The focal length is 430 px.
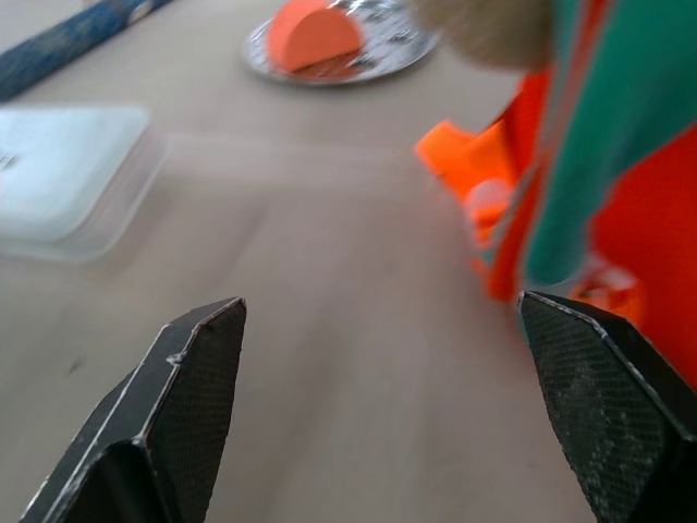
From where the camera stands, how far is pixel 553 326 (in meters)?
0.088

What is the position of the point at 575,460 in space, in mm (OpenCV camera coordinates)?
(43, 37, 79)

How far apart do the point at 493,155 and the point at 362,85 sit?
0.632 ft

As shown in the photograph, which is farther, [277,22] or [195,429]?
[277,22]

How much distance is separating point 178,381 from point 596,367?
0.225ft

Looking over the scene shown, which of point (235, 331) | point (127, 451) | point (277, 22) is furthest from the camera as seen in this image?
point (277, 22)

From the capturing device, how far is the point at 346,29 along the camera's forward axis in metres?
0.382

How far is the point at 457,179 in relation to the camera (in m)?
0.240

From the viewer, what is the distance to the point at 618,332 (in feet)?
0.234

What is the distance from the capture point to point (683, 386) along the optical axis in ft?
0.202

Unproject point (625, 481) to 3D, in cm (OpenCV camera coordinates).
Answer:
(4.4, 3.4, 6.5)

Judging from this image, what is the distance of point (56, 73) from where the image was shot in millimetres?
451

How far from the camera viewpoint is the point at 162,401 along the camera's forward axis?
61 millimetres

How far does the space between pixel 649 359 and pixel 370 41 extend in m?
0.406

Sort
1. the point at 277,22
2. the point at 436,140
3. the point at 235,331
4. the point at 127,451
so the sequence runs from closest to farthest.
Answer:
the point at 127,451 < the point at 235,331 < the point at 436,140 < the point at 277,22

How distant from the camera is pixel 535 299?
96 mm

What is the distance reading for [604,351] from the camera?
0.070 m

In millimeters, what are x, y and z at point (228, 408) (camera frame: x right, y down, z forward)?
(-23, 29, 86)

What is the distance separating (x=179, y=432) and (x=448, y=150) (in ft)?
0.712

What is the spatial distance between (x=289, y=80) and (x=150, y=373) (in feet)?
1.218

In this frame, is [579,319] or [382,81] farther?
[382,81]

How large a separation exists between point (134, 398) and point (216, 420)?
0.067 feet

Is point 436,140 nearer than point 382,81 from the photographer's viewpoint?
Yes
